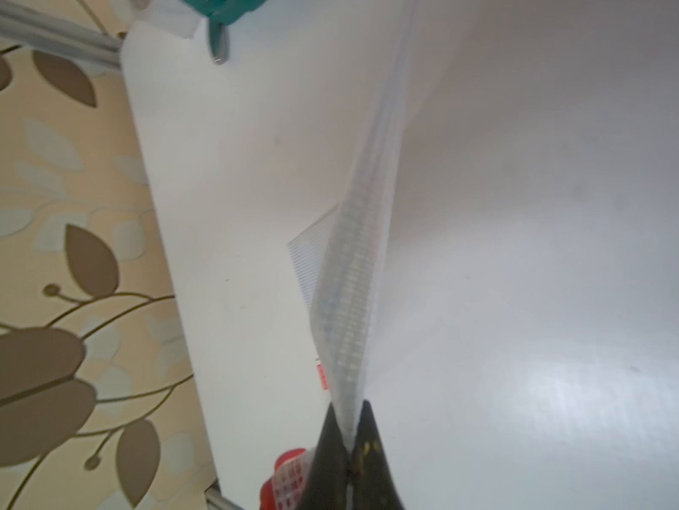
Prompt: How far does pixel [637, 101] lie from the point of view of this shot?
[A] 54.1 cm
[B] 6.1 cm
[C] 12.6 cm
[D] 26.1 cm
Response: C

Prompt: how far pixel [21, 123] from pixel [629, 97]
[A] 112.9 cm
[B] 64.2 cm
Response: B

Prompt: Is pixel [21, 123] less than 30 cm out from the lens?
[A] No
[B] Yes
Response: A

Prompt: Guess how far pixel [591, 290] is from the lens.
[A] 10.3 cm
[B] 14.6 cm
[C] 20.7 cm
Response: B

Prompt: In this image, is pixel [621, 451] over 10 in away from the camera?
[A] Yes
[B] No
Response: B

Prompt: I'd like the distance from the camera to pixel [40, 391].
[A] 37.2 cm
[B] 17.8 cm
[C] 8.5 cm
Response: A

